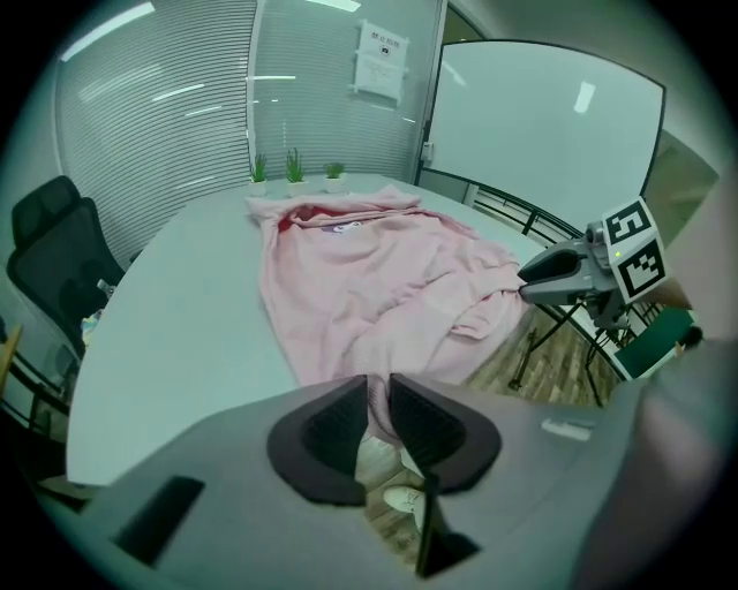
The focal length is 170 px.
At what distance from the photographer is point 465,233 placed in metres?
0.316

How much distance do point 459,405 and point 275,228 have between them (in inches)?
11.34

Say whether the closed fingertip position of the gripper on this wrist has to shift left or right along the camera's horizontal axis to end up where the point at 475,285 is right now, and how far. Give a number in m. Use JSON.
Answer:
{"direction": "right", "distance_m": 0.108}

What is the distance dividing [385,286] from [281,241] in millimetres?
173

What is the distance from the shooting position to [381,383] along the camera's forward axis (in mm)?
110

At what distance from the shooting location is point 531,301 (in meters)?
0.192

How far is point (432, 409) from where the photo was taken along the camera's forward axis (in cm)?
6.9

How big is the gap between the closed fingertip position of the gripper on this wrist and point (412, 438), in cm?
4.4

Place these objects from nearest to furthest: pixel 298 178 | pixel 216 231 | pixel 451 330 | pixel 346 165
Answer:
pixel 451 330
pixel 216 231
pixel 298 178
pixel 346 165

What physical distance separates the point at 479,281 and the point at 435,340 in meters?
0.108

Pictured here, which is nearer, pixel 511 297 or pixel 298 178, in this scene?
pixel 511 297

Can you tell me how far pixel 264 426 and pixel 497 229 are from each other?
61.5 cm

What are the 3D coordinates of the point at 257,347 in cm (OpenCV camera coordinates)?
(-9.5, 4.5, 12.3)

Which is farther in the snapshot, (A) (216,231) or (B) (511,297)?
(A) (216,231)

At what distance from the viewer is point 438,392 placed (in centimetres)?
7.9

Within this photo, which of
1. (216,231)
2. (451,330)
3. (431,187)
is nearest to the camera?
(451,330)

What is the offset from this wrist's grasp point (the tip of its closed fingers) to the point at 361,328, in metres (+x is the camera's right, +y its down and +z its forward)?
(-0.018, -0.024, 0.029)

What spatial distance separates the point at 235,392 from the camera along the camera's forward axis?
0.095 meters

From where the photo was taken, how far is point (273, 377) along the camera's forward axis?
0.357 feet

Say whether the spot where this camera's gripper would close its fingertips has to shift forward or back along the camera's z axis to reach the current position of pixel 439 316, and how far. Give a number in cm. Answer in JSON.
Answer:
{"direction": "forward", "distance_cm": 3.6}

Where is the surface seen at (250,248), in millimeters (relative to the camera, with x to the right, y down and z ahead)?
(-186, -66, 226)

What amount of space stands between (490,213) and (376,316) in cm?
253.0

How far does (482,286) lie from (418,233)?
0.151 metres

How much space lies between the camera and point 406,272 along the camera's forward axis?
203 millimetres

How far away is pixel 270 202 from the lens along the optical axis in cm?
26.6

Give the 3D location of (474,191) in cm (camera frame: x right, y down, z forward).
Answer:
(115.1, -115.8, 168.5)

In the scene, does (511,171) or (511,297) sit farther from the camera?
(511,171)
